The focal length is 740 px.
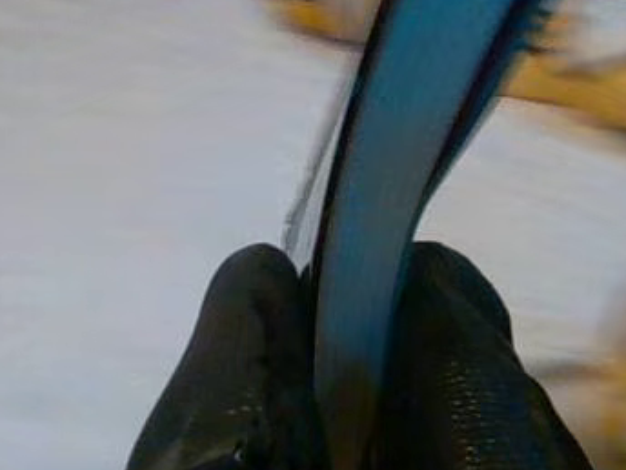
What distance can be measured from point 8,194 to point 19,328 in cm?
13.8

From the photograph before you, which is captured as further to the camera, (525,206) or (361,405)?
(525,206)

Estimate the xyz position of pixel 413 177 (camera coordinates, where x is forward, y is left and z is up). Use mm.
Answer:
(65, -9, 5)

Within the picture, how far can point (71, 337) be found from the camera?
389 mm

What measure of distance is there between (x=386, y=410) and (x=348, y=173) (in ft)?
0.08

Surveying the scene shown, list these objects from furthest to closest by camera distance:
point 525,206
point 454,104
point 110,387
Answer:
point 525,206, point 110,387, point 454,104

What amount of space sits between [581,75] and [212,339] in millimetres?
502

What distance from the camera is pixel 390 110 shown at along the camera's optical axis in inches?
2.47

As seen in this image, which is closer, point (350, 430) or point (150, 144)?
point (350, 430)

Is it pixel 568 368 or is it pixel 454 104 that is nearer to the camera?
pixel 454 104

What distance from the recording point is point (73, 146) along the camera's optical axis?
546 millimetres

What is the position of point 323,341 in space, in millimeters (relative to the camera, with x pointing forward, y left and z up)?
(73, -1, -11)

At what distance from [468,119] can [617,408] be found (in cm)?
33.6

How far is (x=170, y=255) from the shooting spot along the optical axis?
44.3cm

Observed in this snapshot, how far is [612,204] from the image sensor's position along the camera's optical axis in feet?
1.53

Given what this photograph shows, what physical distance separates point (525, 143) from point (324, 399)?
0.48 m

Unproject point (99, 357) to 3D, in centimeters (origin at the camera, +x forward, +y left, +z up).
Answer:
(37.9, 11.1, -6.4)

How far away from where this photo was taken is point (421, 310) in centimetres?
7.3

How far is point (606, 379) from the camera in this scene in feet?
1.20

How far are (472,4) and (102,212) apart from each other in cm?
44.3

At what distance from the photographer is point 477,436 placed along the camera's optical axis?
6.2 centimetres

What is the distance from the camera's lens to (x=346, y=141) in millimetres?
64

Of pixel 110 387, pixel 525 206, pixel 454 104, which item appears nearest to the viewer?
pixel 454 104
